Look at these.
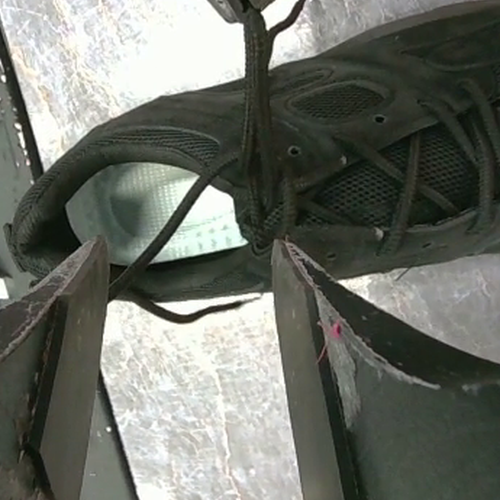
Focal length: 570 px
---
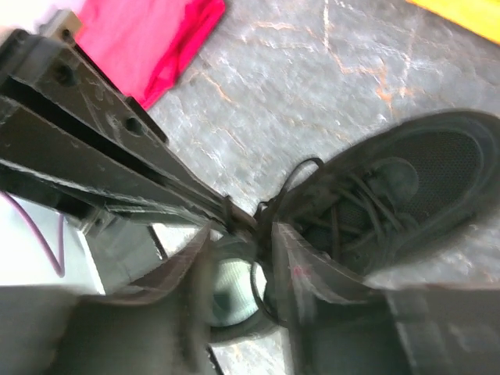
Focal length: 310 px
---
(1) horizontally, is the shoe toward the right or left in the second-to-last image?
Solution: right
